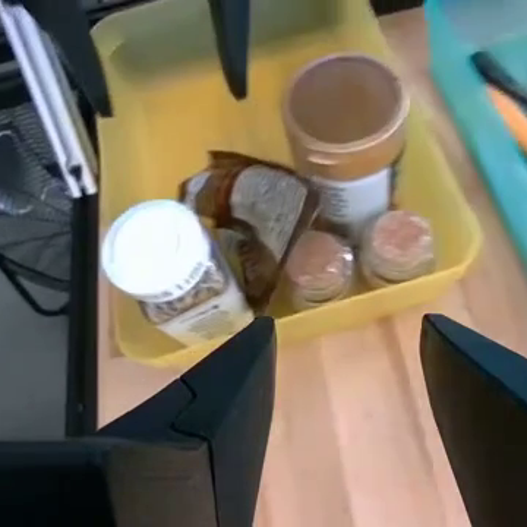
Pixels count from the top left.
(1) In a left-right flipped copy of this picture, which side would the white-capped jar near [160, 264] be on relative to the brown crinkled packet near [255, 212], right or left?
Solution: right
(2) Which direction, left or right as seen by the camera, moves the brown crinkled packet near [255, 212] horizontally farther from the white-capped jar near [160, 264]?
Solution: right
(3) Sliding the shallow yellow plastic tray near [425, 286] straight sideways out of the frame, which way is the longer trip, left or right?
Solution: left
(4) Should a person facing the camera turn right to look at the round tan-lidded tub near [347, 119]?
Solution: no
